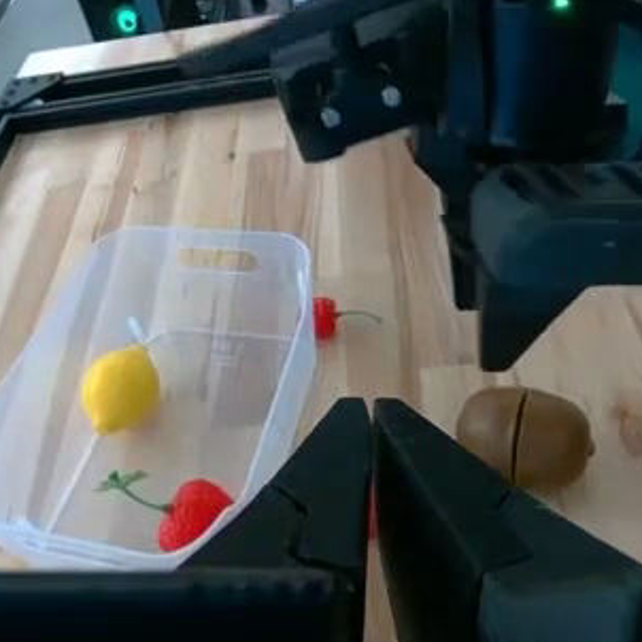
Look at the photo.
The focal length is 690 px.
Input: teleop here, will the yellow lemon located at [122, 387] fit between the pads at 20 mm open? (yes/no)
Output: No
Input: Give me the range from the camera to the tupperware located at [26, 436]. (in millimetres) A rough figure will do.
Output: About 432 mm
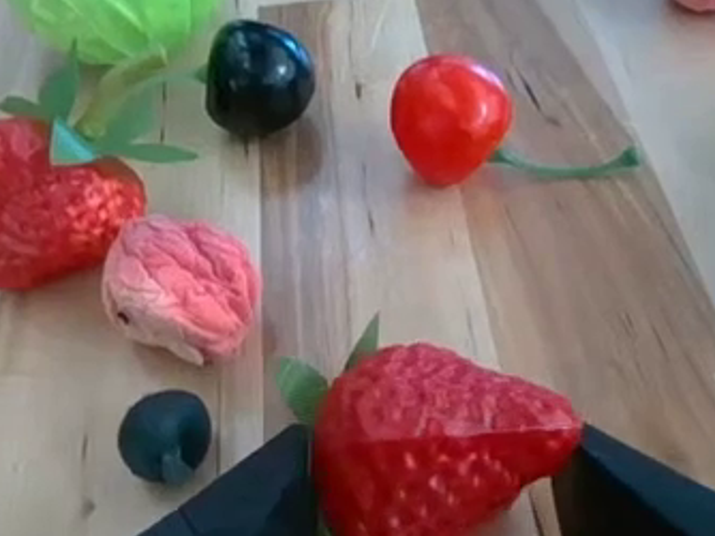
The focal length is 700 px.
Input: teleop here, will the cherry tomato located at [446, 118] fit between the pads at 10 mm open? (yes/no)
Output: No
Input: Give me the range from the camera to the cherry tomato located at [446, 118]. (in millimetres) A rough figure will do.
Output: About 140 mm
